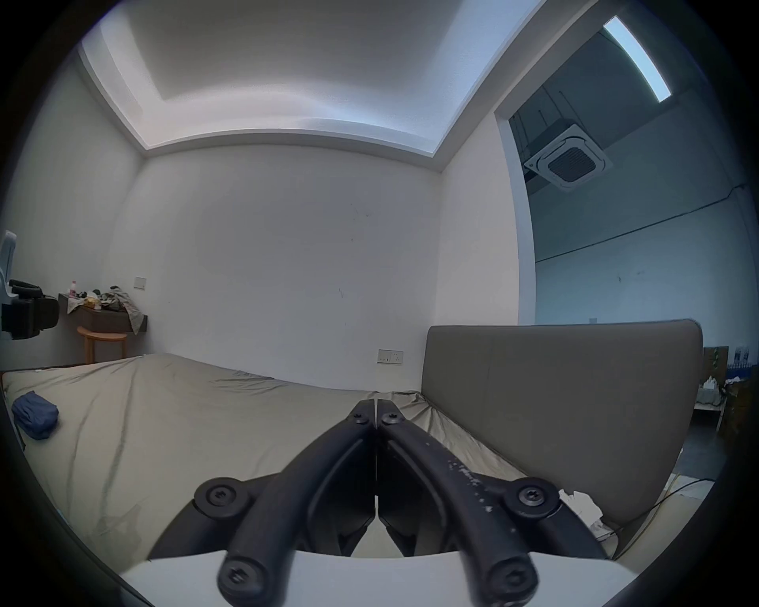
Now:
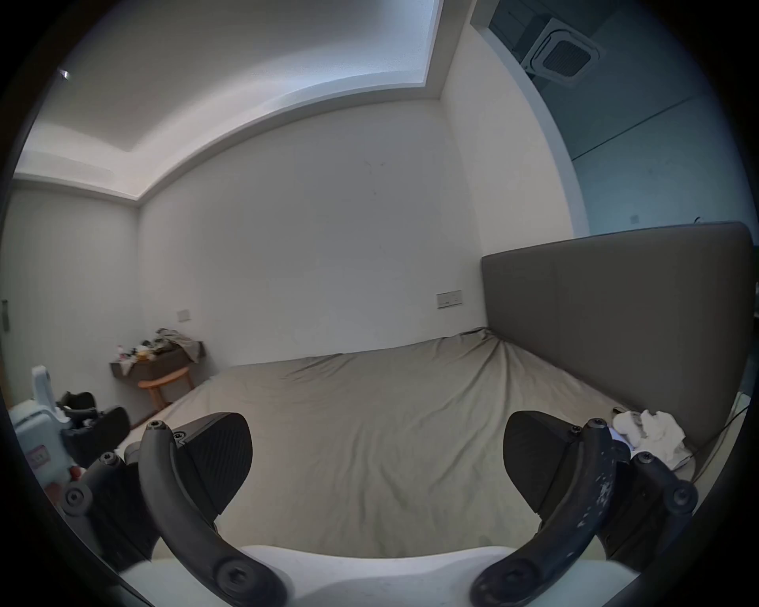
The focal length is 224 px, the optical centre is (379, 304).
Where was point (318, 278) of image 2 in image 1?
[274, 299]
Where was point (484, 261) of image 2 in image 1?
[432, 330]
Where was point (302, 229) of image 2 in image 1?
[276, 248]
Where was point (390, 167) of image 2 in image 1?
[375, 220]
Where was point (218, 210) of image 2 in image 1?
[211, 199]
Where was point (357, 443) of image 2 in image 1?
[261, 461]
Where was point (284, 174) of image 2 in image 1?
[281, 191]
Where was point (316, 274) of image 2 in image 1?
[274, 295]
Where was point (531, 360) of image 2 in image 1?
[454, 429]
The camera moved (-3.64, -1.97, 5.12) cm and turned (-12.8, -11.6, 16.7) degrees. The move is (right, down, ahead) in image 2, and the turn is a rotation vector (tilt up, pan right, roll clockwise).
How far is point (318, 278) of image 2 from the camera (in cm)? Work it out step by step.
Match in image 1: (274, 299)
Lens distortion: too large to triangulate
Depth ≈ 147.7 cm
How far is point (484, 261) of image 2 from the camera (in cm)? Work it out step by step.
Match in image 1: (432, 330)
Lens distortion: too large to triangulate
Depth ≈ 133.0 cm
